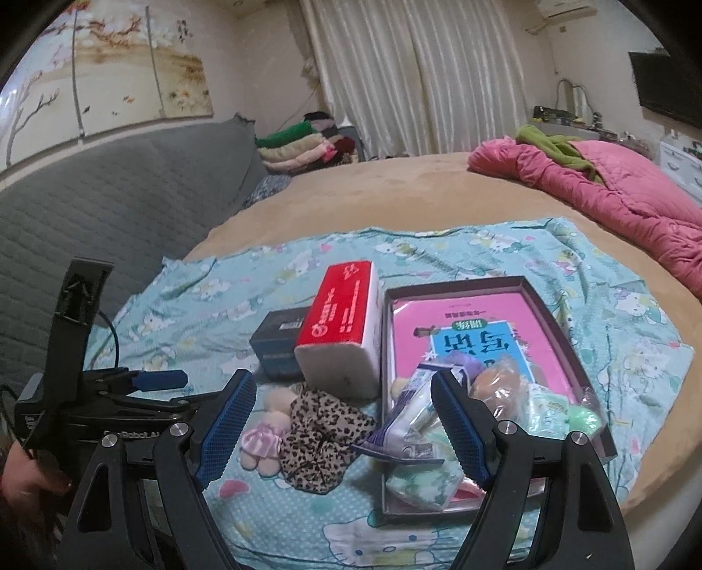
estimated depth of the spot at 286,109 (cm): 226
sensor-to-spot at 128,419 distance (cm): 10
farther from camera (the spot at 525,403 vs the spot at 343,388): spot at 343,388
